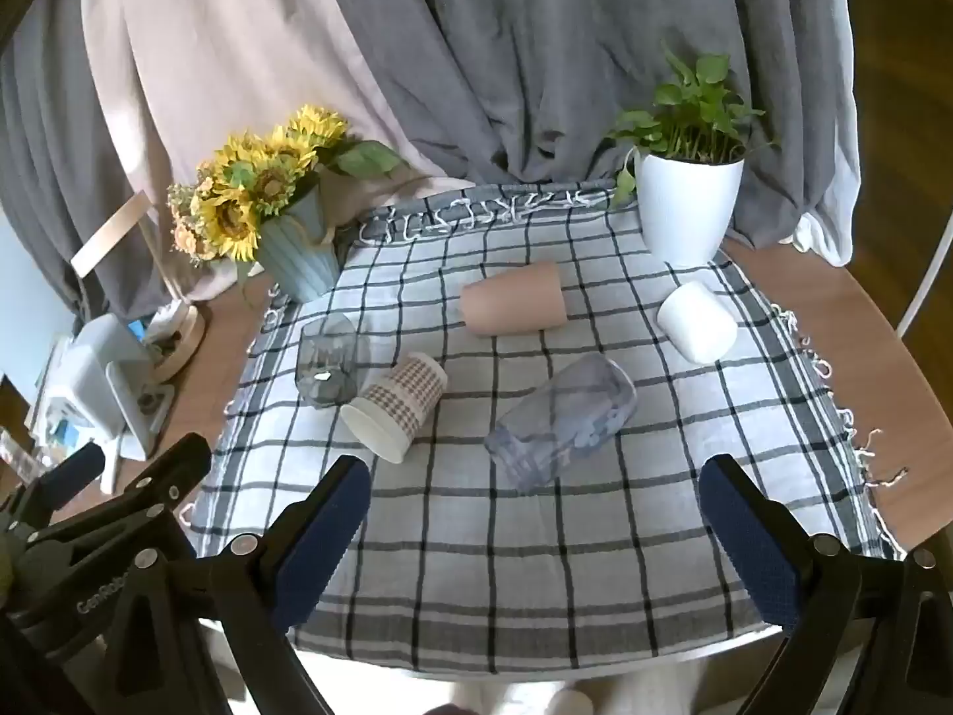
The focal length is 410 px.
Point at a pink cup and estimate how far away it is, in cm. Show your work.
Pixel: (514, 298)
Opposite edges: (461, 313), (561, 291)
Size in the image = √((561 - 461)² + (313 - 291)²) = 102 px
Physical size ≈ 10.6 cm
Distance = focal length × physical size / size in the image = 410 × 10.6 / 102 = 42.6 cm
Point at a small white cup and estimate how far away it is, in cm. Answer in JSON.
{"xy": [696, 321], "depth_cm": 36.6}
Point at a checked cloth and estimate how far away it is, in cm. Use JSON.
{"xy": [527, 536], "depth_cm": 29.8}
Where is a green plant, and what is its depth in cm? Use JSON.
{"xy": [689, 193], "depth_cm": 41.3}
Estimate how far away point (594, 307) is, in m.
0.467
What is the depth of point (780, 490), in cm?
28.7
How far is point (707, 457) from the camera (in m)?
0.324
